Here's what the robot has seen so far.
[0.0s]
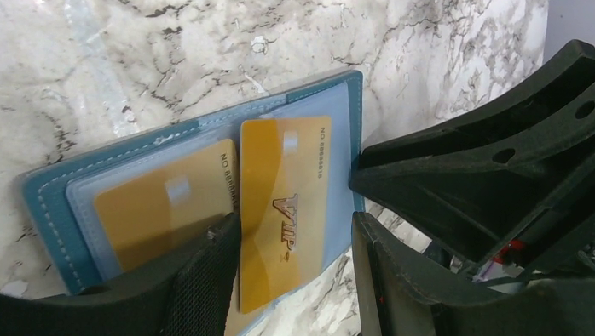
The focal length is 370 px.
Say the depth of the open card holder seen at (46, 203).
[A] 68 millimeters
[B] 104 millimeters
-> [B]
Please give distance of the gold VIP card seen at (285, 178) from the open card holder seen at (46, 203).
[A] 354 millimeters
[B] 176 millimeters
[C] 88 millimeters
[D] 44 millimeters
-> [C]
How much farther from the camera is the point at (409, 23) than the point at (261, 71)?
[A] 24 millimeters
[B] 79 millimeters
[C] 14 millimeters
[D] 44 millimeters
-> [B]
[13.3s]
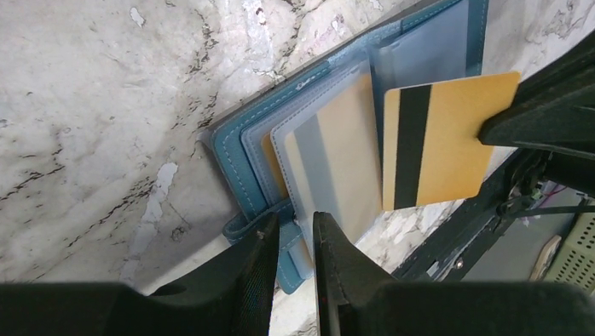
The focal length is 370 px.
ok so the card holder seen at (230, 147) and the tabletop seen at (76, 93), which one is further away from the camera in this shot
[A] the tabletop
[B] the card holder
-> [B]
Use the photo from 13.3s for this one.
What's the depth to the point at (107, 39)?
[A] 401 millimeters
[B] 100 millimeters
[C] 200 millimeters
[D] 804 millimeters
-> [B]
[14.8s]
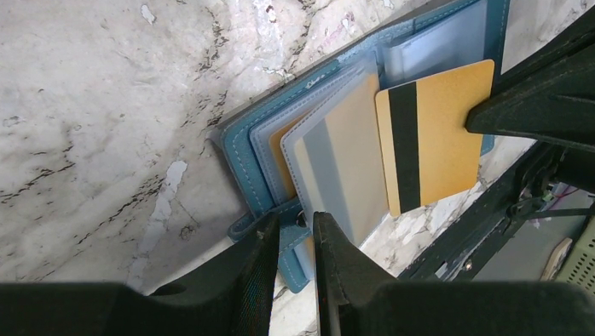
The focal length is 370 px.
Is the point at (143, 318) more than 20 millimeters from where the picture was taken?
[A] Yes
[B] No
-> [A]
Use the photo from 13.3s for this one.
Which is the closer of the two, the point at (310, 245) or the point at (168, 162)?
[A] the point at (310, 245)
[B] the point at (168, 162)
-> [B]
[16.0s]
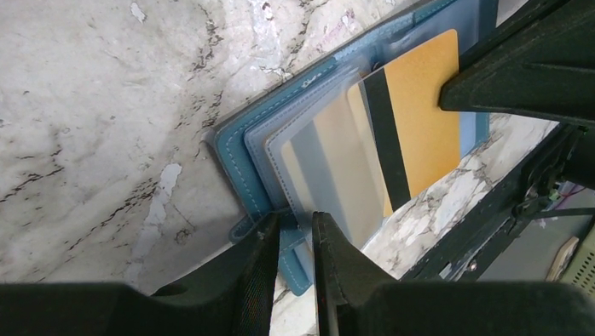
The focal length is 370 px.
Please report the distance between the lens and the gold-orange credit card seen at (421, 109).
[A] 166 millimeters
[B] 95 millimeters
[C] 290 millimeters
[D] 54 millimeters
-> [A]
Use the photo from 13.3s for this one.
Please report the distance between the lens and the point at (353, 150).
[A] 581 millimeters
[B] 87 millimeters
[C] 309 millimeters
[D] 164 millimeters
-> [D]
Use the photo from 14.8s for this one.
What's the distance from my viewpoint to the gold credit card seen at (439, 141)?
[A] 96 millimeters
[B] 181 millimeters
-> [B]
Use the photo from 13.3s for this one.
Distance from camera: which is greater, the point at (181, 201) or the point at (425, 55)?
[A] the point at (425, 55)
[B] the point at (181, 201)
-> [A]
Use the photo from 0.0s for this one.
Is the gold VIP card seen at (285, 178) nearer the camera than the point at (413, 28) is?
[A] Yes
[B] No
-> [A]
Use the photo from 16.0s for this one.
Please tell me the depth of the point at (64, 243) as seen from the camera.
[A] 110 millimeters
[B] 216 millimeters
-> [A]
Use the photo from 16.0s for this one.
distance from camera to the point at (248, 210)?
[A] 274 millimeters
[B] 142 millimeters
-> [B]
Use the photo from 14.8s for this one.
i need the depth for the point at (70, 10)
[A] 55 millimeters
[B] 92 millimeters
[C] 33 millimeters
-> [B]
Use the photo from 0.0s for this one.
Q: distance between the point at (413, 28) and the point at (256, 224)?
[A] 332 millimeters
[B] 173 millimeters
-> [B]
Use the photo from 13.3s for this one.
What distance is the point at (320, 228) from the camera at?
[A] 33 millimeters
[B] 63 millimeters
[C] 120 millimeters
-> [C]
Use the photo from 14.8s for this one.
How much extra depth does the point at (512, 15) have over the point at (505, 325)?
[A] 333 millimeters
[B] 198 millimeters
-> [B]
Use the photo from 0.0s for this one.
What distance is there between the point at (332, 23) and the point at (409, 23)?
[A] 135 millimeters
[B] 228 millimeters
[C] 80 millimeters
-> [C]
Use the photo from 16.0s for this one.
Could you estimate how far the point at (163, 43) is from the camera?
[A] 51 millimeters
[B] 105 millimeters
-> [B]
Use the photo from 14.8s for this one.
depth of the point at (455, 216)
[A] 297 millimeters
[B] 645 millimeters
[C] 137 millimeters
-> [A]
